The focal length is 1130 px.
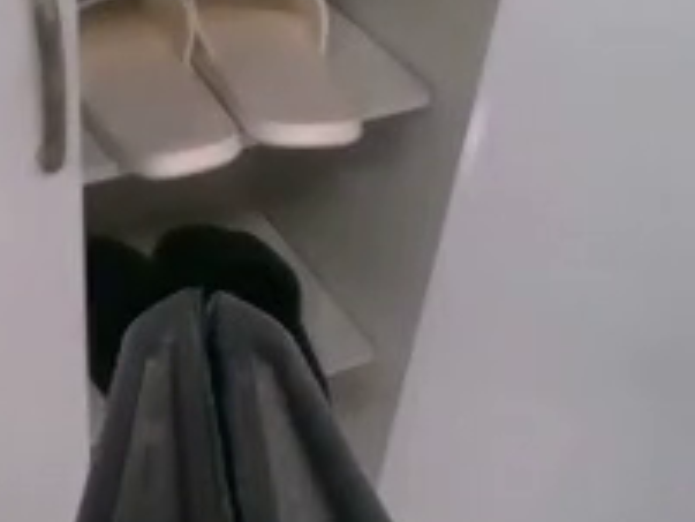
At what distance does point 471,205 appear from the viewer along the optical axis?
69.8 centimetres

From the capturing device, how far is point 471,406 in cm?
77.7

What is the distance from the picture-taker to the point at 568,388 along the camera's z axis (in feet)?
2.401

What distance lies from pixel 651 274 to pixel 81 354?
31.2 cm

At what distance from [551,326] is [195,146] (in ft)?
0.802

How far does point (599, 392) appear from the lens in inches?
28.44

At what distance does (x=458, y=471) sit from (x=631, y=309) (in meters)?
0.193

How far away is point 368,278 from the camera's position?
2.751 feet

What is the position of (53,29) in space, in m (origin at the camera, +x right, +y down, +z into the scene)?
(-0.119, -0.094, 0.458)

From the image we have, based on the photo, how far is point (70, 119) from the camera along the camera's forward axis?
1.626 ft

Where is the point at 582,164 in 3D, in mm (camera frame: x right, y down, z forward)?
(119, -49, 650)

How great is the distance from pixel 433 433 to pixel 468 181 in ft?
0.654

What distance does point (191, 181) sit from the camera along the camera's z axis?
3.051 feet

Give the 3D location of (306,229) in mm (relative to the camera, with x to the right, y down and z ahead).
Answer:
(-35, -23, 909)

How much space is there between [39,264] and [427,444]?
0.367 m

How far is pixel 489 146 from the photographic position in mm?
671

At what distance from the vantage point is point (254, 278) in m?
0.852

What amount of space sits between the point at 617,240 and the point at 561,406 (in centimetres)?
12.8
